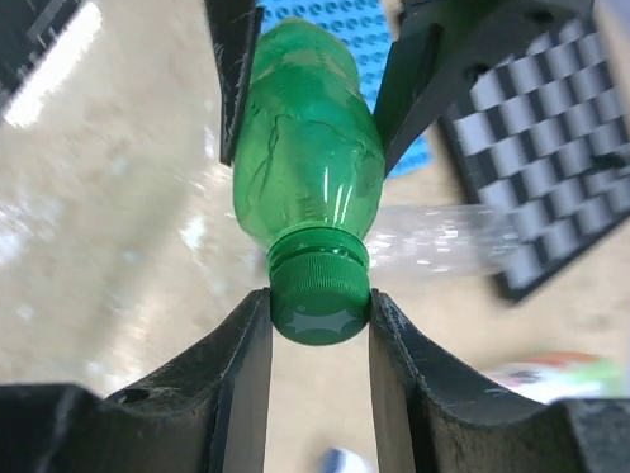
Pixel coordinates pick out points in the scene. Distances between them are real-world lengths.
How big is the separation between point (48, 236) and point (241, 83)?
21.1 cm

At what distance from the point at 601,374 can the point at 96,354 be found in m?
0.437

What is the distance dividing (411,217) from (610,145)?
0.363m

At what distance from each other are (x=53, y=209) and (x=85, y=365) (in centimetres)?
10.2

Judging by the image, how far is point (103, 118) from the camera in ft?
1.117

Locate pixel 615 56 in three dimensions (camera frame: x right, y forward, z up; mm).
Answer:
(407, 664, 244)

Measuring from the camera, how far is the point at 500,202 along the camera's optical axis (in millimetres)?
493

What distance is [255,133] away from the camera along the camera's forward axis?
0.592 feet

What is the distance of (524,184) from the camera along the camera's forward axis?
51.3cm

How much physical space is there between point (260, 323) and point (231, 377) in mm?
40

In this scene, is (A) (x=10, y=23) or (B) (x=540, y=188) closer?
(A) (x=10, y=23)

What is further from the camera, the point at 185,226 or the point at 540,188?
the point at 540,188

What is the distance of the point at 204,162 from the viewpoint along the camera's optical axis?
1.220ft

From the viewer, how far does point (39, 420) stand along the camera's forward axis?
0.109 ft

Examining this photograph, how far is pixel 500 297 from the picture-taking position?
51.0cm

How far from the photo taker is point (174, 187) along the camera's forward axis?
360mm

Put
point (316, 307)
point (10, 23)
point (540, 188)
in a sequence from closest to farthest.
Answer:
point (316, 307) → point (10, 23) → point (540, 188)

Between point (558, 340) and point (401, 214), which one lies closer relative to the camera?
point (401, 214)

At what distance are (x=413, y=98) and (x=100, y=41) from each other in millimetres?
263

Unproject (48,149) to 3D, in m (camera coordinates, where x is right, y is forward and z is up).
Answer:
(-0.171, 0.322, 0.056)

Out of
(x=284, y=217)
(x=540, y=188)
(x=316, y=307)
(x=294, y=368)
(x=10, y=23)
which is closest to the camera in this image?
(x=294, y=368)

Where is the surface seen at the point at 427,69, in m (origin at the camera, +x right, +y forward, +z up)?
(0.038, 0.170, 0.057)

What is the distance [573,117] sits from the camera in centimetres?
56.7
